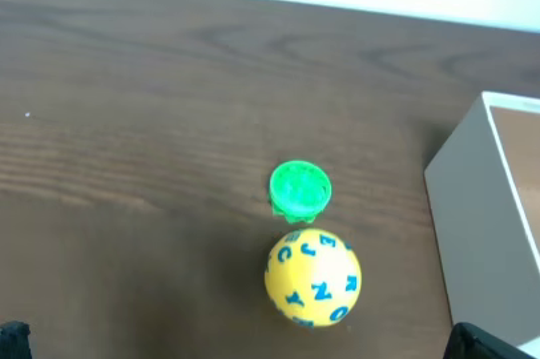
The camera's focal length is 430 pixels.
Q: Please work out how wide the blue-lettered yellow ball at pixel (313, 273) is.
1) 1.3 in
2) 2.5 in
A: 2
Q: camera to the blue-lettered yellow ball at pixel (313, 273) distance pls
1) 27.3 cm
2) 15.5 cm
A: 1
